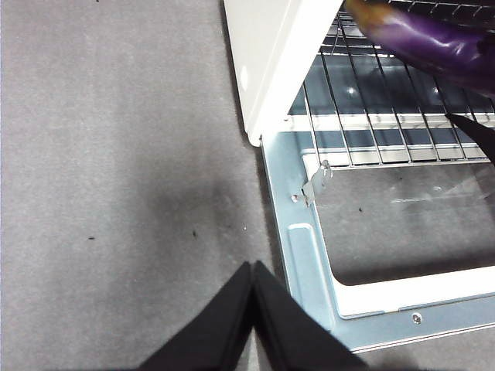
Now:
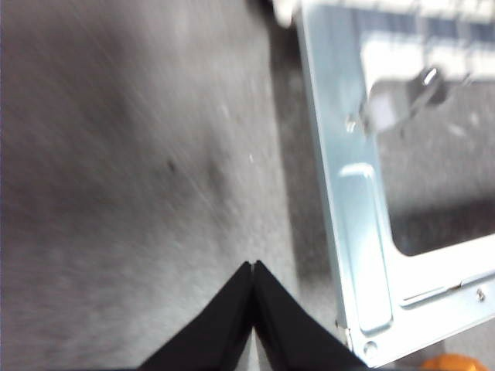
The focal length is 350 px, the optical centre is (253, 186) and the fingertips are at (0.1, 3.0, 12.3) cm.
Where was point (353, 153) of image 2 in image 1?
[298, 216]
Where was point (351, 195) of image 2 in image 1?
[297, 241]
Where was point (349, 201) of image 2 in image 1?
[296, 244]
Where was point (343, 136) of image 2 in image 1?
[290, 206]
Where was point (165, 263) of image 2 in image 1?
[188, 294]
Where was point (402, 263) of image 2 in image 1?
[342, 289]
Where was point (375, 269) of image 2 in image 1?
[318, 290]
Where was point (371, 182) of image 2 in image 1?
[312, 234]
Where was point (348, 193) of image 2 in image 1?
[295, 239]
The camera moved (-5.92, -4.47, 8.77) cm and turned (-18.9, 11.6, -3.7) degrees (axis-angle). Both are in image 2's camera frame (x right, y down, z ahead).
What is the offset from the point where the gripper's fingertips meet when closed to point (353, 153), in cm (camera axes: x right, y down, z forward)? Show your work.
In image 1: (298, 216)
Lens distortion: small
Corrected for the turn = (298, 216) rotated by (18.9, -11.6, 3.7) degrees = (228, 99)
Parallax in x = 228 - 353 = -125 px
Pixels from centre = 228 - 253 = -25 px
Depth = (focal length * move right - pixels from centre * move ahead) / parallax = (350 * (-5.92) - (-25) * 8.77) / (-125) = (-2072 - (-219.25)) / (-125) = -1852.75 / (-125) = 14.8 cm
Right of the camera = (x - centre x) * depth / focal length = (353 - 253) * 14.8 / 350 = 4.2 cm
Down from the camera = (y - centre y) * depth / focal length = (153 - 186) * 14.8 / 350 = -1.4 cm
From the fingertips = (right, down, depth) - fingertips = (4.2, -1.4, 14.8) - (0.1, 3.0, 12.3) = (4.1, -4.4, 2.5) cm
Would the fingertips close on that exact spot? no
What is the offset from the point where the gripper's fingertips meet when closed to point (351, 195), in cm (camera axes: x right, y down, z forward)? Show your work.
In image 1: (297, 241)
Lens distortion: small
Corrected for the turn = (297, 241) rotated by (18.9, -11.6, 3.7) degrees = (225, 125)
Parallax in x = 225 - 351 = -126 px
Pixels from centre = 225 - 253 = -28 px
Depth = (focal length * move right - pixels from centre * move ahead) / parallax = (350 * (-5.92) - (-28) * 8.77) / (-126) = (-2072 - (-245.56)) / (-126) = -1826.44 / (-126) = 14.5 cm
Right of the camera = (x - centre x) * depth / focal length = (351 - 253) * 14.5 / 350 = 4.1 cm
Down from the camera = (y - centre y) * depth / focal length = (195 - 186) * 14.5 / 350 = 0.4 cm
From the fingertips = (right, down, depth) - fingertips = (4.1, 0.4, 14.5) - (0.1, 3.0, 12.3) = (4.0, -2.6, 2.2) cm
Would the fingertips close on that exact spot? no
